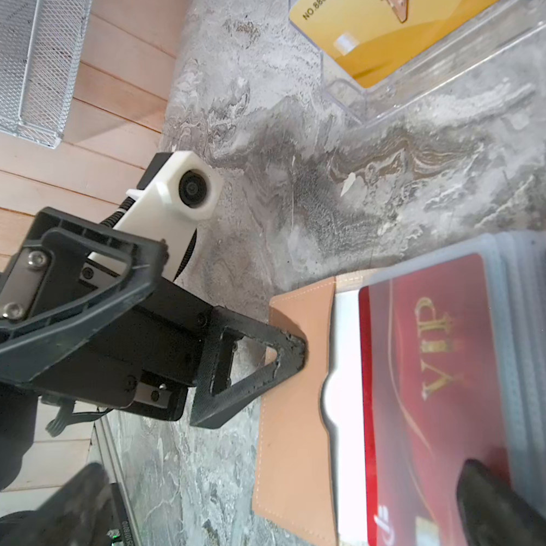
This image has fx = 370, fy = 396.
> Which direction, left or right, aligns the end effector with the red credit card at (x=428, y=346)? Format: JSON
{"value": "right"}
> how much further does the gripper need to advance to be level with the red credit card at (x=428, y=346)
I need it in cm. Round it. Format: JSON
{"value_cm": 3}
